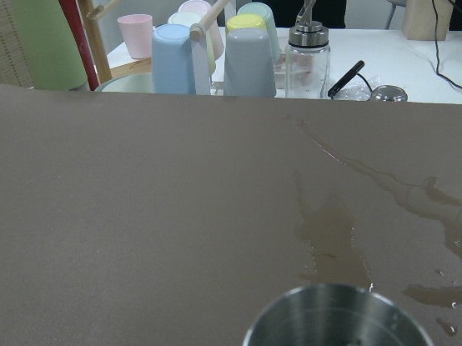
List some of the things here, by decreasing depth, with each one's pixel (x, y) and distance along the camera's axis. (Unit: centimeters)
pink plastic cup: [136, 30]; 83.7 cm
black handle: [358, 67]; 67.7 cm
round metal lid: [383, 92]; 60.9 cm
yellow plastic cup: [244, 20]; 54.6 cm
blue plastic cup: [172, 63]; 50.4 cm
gray plastic cup: [248, 67]; 49.7 cm
round metal lid: [313, 34]; 48.3 cm

